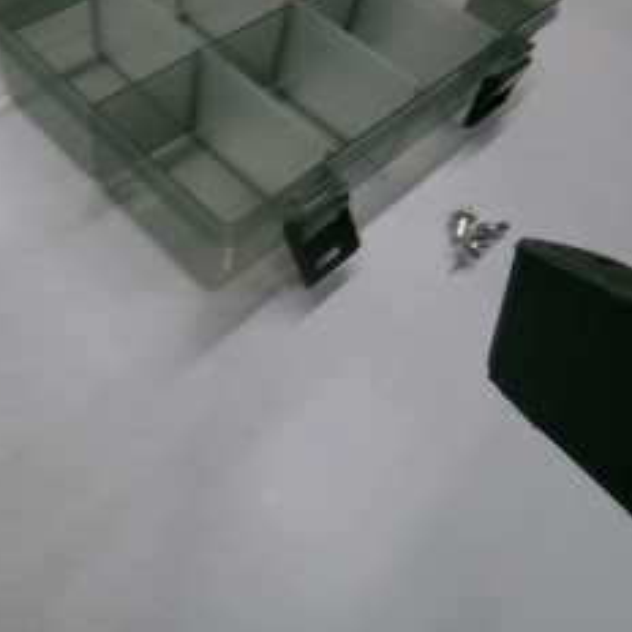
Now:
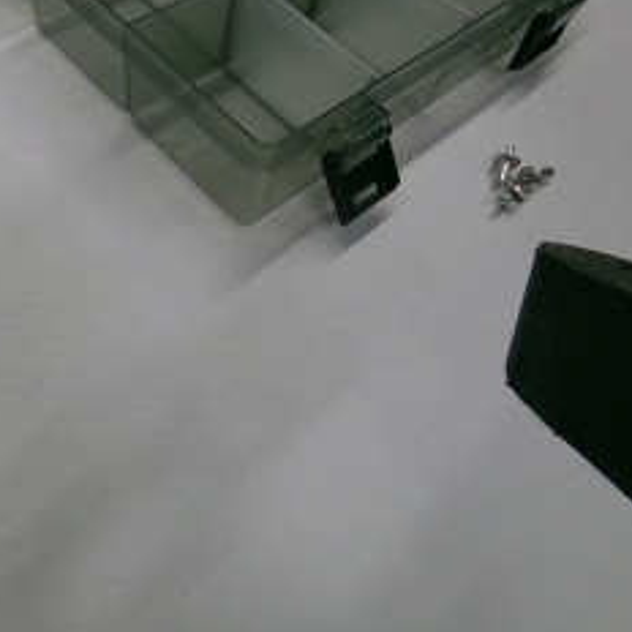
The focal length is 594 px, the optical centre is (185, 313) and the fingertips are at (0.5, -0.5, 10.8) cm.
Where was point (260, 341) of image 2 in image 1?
[231, 405]
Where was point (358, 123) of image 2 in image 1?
[317, 194]
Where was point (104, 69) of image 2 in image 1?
[74, 139]
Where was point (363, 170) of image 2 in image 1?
[325, 235]
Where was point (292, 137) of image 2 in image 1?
[253, 213]
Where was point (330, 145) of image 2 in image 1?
[291, 216]
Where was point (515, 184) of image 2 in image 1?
[472, 240]
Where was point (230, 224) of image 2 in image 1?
[199, 290]
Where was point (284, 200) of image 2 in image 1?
[252, 263]
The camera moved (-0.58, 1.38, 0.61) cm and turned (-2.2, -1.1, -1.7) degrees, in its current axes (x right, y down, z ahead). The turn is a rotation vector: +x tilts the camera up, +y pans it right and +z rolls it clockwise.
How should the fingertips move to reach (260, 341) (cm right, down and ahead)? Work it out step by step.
In image 1: (231, 405)
Lens distortion: small
Corrected for the turn = (231, 405) rotated by (2.2, 1.1, 1.7) degrees = (240, 383)
Parallax in y = 383 - 341 = 42 px
Pixels from centre = 383 - 313 = 70 px
Depth = (focal length × move down - pixels from centre × move ahead) / parallax = (594 × 1.38 - 70 × 0.61) / 42 = (819.72 - 42.7) / 42 = 777.02 / 42 = 18.5 cm
Right of the camera = (x - centre x) × depth / focal length = (260 - 185) × 18.5 / 594 = 2.3 cm
Down from the camera = (y - centre y) × depth / focal length = (341 - 313) × 18.5 / 594 = 0.9 cm
From the fingertips = (right, down, depth) - fingertips = (2.3, 0.9, 18.5) - (0.5, -0.5, 10.8) = (1.8, 1.4, 7.7) cm
If I closed now, would that point be between the fingertips? no
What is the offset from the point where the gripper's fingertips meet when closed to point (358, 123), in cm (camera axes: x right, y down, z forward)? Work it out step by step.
In image 1: (317, 194)
Lens distortion: small
Corrected for the turn = (317, 194) rotated by (2.2, 1.1, 1.7) degrees = (334, 174)
Parallax in y = 174 - 123 = 51 px
Pixels from centre = 174 - 313 = -139 px
Depth = (focal length × move down - pixels from centre × move ahead) / parallax = (594 × 1.38 - (-139) × 0.61) / 51 = (819.72 - (-84.79)) / 51 = 904.51 / 51 = 17.7 cm
Right of the camera = (x - centre x) × depth / focal length = (358 - 185) × 17.7 / 594 = 5.2 cm
Down from the camera = (y - centre y) × depth / focal length = (123 - 313) × 17.7 / 594 = -5.7 cm
From the fingertips = (right, down, depth) - fingertips = (5.2, -5.7, 17.7) - (0.5, -0.5, 10.8) = (4.7, -5.2, 6.9) cm
If I closed now, would that point be between the fingertips? no
